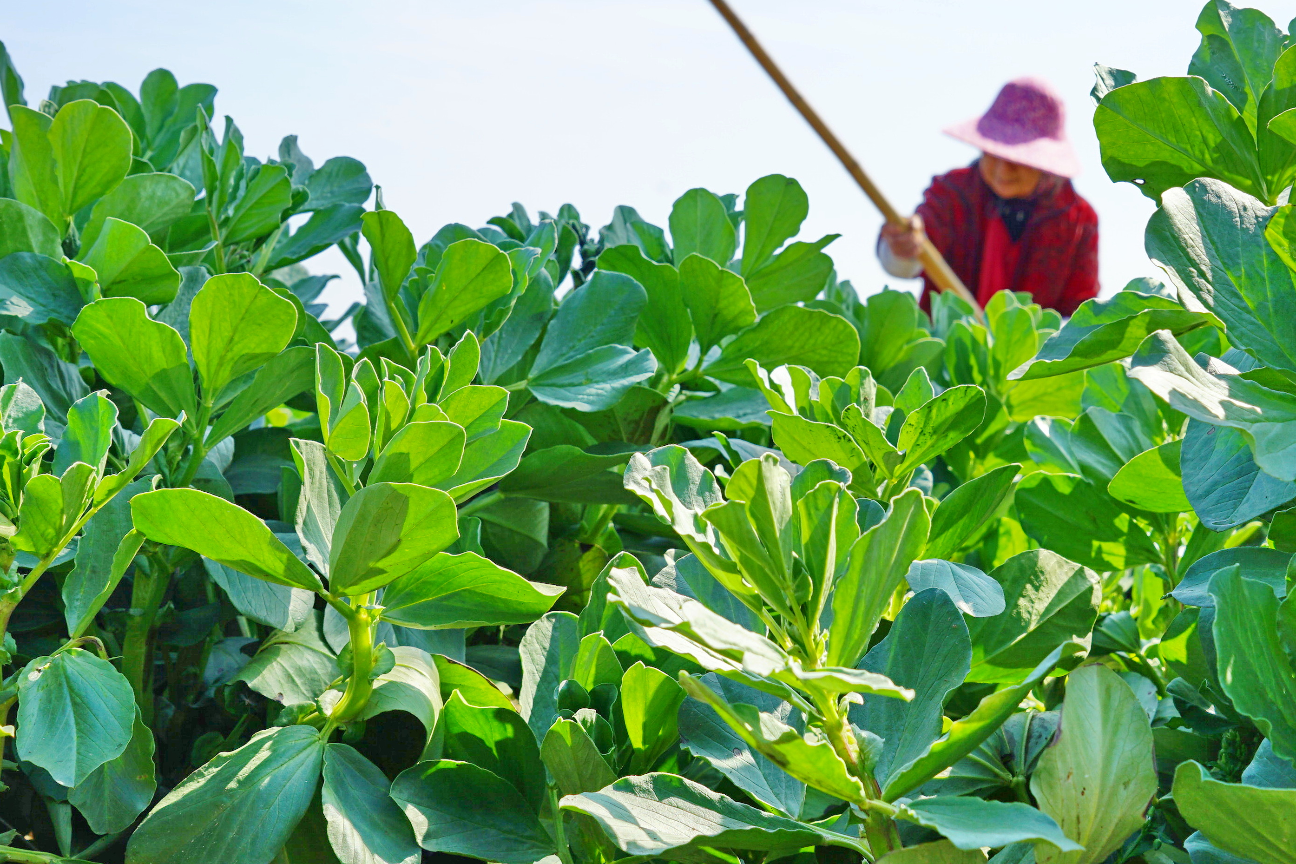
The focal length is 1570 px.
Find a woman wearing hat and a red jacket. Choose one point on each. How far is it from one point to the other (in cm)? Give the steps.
Woman wearing hat: pixel (1007, 207), depth ≈ 389.5 cm
Red jacket: pixel (1022, 258), depth ≈ 379.0 cm
Offset across the image ≈ 13.4 cm
Depth offset = 389.5 - 379.0 = 10.5 cm
Straight-line distance = √(offset across the image² + depth offset²) = √(13.4² + 10.5²) = 17.0 cm
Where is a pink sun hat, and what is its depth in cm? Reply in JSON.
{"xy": [1023, 128], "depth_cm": 402.9}
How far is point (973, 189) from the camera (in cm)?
395.6
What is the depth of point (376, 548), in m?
1.12
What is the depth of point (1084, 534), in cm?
123.0
